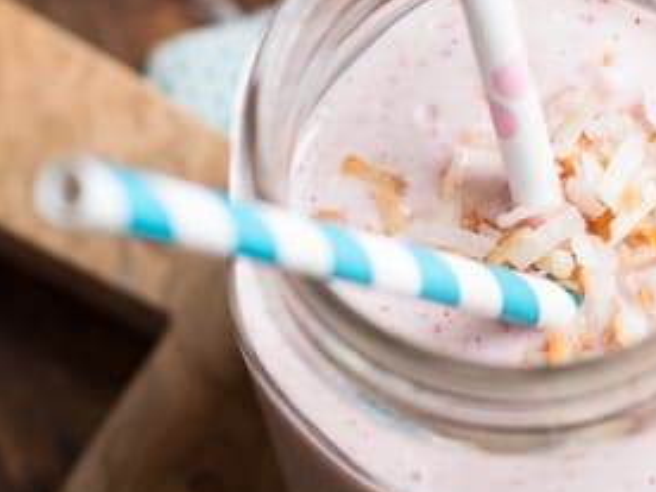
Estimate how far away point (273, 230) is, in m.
0.310
